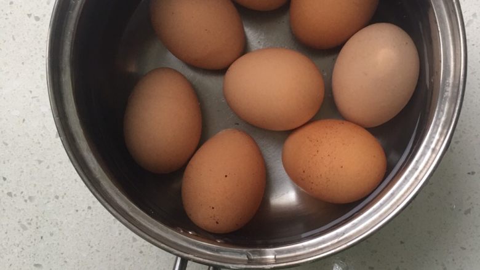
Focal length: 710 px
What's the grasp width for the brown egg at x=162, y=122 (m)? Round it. 0.04 meters
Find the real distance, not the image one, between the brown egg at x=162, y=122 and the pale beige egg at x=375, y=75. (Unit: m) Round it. 0.12 meters
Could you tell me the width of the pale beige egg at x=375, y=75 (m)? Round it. 0.04 meters
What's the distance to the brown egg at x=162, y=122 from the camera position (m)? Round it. 0.38 meters
